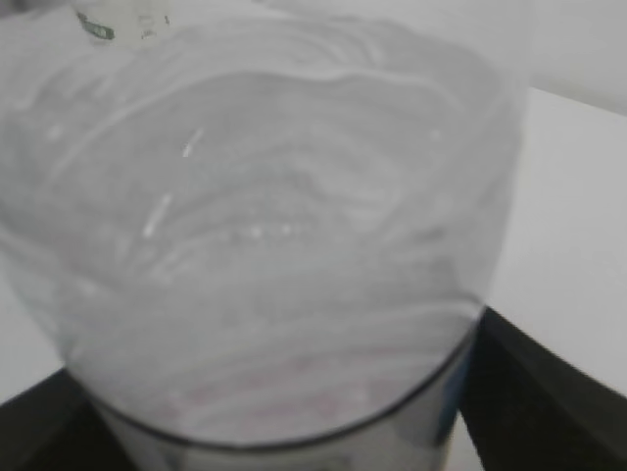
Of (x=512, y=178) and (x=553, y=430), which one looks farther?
(x=512, y=178)

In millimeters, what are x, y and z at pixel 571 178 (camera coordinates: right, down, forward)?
(151, -23, 285)

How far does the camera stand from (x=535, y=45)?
38.6 centimetres

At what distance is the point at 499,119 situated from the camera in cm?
32.8

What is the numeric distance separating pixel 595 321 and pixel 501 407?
0.480 feet

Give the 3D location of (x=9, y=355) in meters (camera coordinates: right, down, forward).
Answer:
(-0.136, 0.061, 0.215)

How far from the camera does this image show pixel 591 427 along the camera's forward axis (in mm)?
66

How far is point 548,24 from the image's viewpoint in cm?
37.2

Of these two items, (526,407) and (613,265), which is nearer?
(526,407)

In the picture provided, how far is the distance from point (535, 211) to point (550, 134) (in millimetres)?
88

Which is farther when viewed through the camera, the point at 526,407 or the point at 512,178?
the point at 512,178

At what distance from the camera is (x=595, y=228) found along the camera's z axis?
25.0 cm

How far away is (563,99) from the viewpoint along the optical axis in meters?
0.361

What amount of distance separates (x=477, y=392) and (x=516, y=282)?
0.475 feet

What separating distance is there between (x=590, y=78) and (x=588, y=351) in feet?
0.840

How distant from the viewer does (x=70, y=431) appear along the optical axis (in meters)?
0.068

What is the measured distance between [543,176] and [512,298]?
4.14 inches

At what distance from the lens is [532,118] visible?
0.343 meters

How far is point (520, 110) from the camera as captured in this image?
346mm

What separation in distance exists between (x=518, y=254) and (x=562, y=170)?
8.5 cm

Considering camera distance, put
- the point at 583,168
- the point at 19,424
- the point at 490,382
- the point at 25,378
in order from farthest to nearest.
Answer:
1. the point at 583,168
2. the point at 25,378
3. the point at 490,382
4. the point at 19,424

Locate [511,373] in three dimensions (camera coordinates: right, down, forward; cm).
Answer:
(3.4, 2.7, 8.3)

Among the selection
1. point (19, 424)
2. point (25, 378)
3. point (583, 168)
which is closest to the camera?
point (19, 424)
